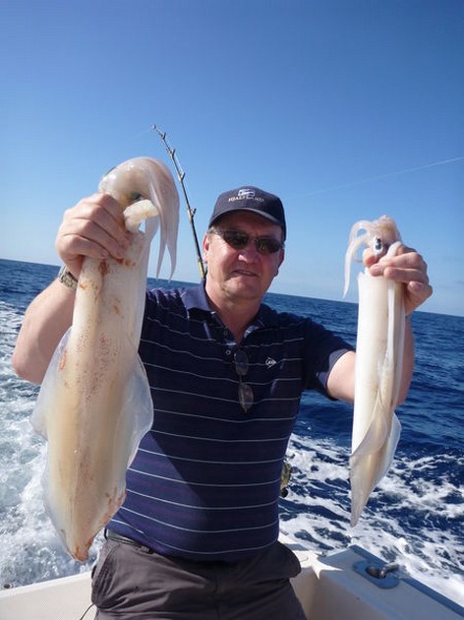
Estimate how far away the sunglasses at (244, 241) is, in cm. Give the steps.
Edges: (210, 232), (283, 246)
Physical span ≈ 16.4 cm
Span in the image = √((283 − 210)² + (246 − 232)²) = 74 px
Focal length ≈ 500 px
Distance from the camera = focal length × physical span / span in the image = 500 × 16.4 / 74 = 110.8 cm
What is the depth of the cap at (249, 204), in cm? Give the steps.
Edges: (210, 216), (286, 228)
Physical span ≈ 17.0 cm
Span in the image = √((286 − 210)² + (228 − 216)²) = 77 px
Distance from the camera = focal length × physical span / span in the image = 500 × 17.0 / 77 = 110.4 cm
